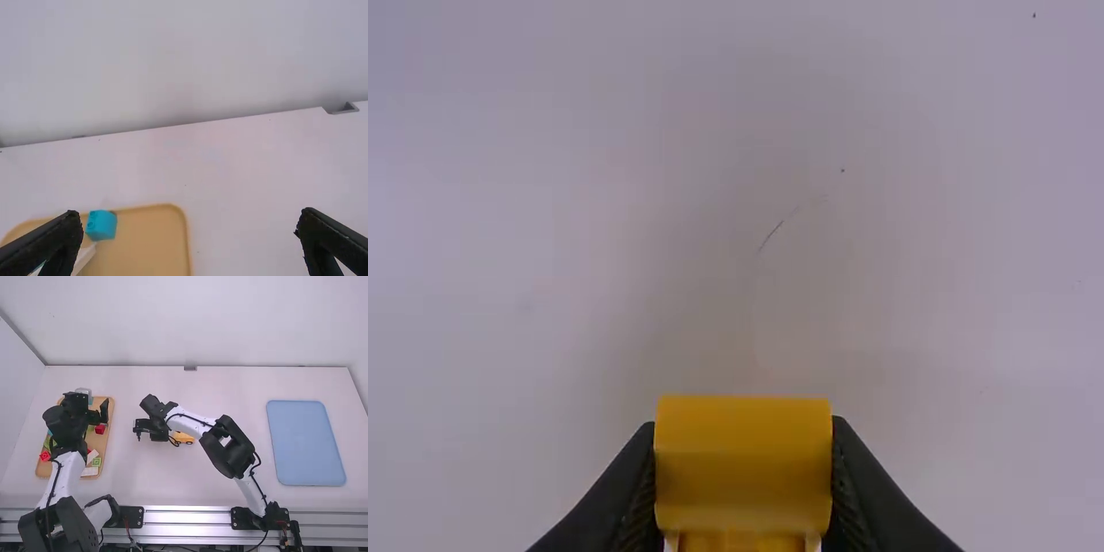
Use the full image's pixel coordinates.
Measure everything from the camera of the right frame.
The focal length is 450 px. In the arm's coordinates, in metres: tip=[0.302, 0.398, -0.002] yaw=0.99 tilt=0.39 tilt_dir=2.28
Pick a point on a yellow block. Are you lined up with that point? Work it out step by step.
Yellow block: at (744, 463)
Where the gripper would land: (740, 446)
Offset right in the picture ≈ -0.001 m
Offset up in the picture ≈ 0.003 m
Picture right, in the arm's axes = (cos(yaw), sin(yaw)) = (cos(0.99), sin(0.99)) = (0.549, 0.836)
Picture up, in the arm's axes = (-sin(yaw), cos(yaw)) = (-0.836, 0.549)
Move = offset right · picture right + offset up · picture up = -0.001 · (0.549, 0.836) + 0.003 · (-0.836, 0.549) = (-0.003, 0.001) m
Goal = tip + move = (0.302, 0.398) + (-0.003, 0.001) = (0.299, 0.399) m
Distance to move = √((-0.003)² + 0.001²) = 0.003 m
Lined up (within 0.02 m)? 0.003 < 0.02, so yes
